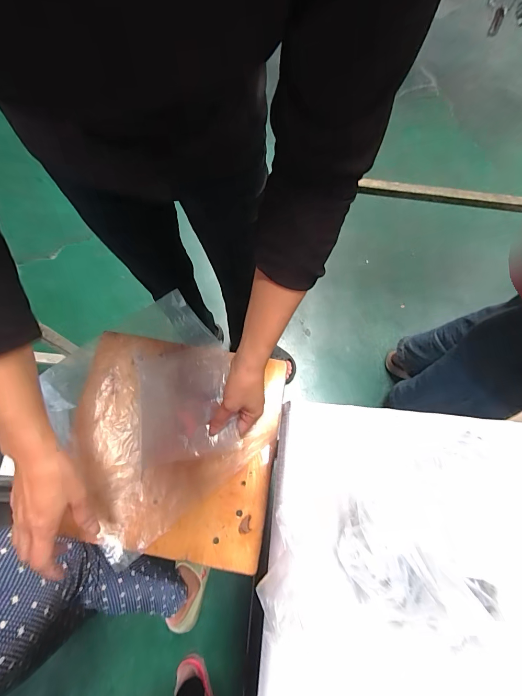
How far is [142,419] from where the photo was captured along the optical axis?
463 mm

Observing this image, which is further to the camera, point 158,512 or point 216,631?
point 216,631

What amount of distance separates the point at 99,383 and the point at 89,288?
90.2 cm

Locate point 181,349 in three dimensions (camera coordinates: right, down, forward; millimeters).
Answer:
(-126, 2, 518)

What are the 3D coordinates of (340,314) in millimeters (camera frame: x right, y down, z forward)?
(295, -125, 1237)

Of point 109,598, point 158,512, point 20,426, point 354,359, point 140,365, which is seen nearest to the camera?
point 20,426

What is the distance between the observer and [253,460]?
462mm

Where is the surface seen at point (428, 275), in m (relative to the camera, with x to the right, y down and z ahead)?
(0.698, -0.301, 1.397)

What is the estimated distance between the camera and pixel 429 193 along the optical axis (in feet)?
3.18

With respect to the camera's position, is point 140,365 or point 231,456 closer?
point 231,456

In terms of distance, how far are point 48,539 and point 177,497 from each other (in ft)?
0.52

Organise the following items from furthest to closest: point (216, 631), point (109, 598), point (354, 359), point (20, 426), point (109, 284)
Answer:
point (109, 284) > point (354, 359) > point (216, 631) > point (109, 598) > point (20, 426)

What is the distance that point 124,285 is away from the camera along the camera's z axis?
1292mm

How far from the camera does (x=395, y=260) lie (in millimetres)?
1462

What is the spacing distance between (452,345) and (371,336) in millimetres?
380

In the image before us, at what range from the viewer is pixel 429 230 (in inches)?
55.37

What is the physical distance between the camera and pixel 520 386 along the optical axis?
57.4 cm

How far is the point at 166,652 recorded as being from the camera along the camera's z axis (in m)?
0.83

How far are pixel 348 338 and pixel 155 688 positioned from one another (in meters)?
1.16

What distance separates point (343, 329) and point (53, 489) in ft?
3.44

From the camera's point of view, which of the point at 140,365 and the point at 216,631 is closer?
the point at 140,365

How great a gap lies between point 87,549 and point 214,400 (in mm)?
376

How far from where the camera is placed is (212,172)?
1.676 ft
